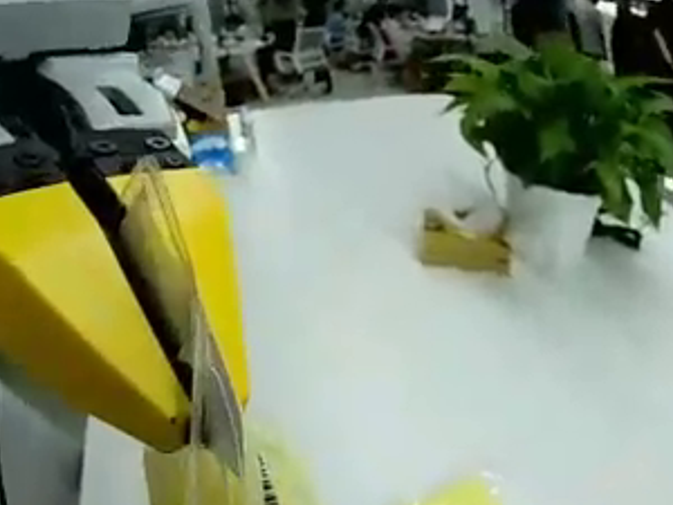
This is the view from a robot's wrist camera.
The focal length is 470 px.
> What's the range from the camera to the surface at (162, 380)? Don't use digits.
five centimetres
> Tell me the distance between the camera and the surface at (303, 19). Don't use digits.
five hundred thirty-two centimetres
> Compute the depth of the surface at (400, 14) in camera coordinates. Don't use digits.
five hundred sixteen centimetres
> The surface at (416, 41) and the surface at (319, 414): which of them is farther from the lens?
the surface at (416, 41)
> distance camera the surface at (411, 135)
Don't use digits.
one hundred twenty-nine centimetres
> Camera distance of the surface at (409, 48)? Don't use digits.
five hundred thirty-two centimetres
